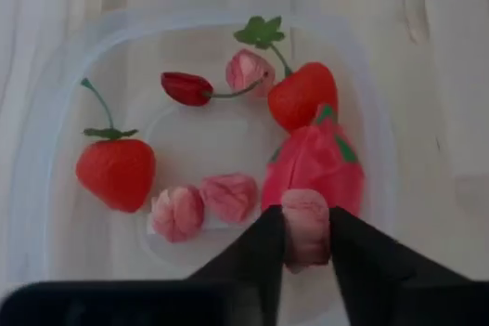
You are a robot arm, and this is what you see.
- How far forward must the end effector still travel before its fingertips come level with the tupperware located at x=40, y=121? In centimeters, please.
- 10.8 cm or so.
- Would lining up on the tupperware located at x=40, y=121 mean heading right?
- no
